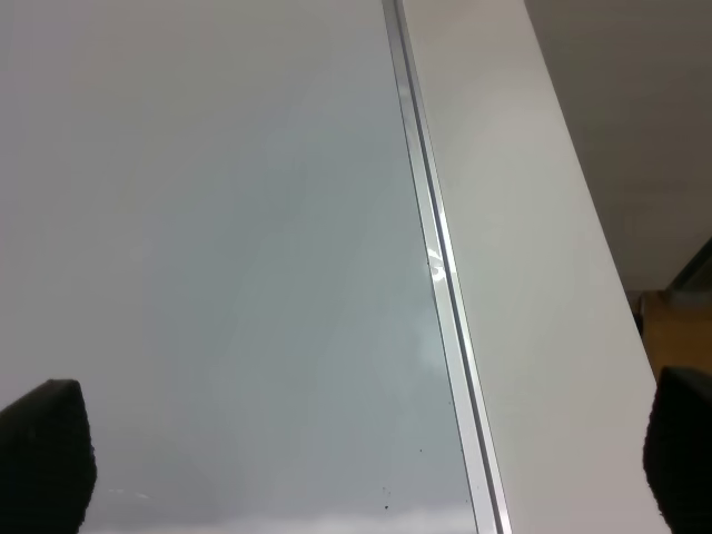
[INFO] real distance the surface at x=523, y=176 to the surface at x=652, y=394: 0.18 meters
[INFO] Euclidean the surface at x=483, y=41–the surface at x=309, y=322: 0.32 meters
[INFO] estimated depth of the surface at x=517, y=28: 0.60 meters
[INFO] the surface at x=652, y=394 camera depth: 0.41 meters
